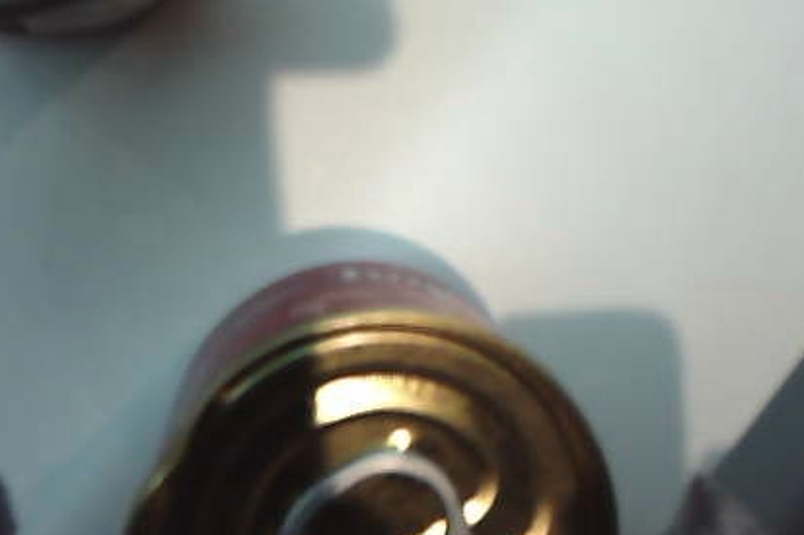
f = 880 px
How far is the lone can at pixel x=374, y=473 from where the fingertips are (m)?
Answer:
0.005 metres
